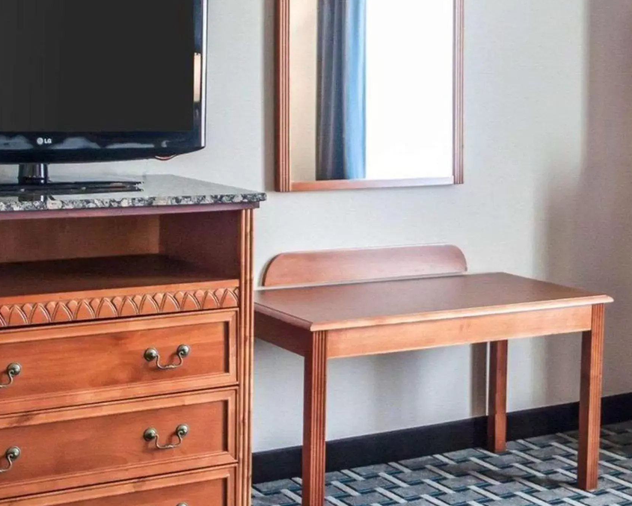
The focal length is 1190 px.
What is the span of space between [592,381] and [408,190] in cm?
72

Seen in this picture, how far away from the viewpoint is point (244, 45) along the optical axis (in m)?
3.00

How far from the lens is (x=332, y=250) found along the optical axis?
3168mm

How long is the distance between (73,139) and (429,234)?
1.15 metres

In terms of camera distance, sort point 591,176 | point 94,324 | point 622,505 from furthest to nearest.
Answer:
point 591,176 > point 622,505 > point 94,324

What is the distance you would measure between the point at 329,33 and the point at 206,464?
1.18 meters

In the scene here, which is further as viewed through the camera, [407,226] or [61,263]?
[407,226]

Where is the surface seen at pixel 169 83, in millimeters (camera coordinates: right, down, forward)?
(-328, -380, 2683)

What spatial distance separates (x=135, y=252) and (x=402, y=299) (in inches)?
25.9

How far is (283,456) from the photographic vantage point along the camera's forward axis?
10.4 feet

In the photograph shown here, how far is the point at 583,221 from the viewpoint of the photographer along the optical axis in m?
3.59

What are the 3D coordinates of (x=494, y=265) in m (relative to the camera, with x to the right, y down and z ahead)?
(0.52, 0.04, 3.46)

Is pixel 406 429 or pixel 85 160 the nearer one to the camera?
pixel 85 160

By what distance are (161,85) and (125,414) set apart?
29.1 inches

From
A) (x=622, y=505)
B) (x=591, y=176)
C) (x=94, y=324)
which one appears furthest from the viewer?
(x=591, y=176)

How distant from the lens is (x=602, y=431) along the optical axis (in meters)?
3.61

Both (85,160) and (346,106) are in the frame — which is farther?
(346,106)

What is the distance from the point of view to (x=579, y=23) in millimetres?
3511

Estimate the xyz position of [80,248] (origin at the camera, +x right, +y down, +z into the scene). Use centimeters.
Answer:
(-54, -1, 279)

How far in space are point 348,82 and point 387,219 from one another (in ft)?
1.32

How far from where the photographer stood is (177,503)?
8.25 feet

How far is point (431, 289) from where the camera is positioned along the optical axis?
10.2 ft

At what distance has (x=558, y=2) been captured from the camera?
347 cm
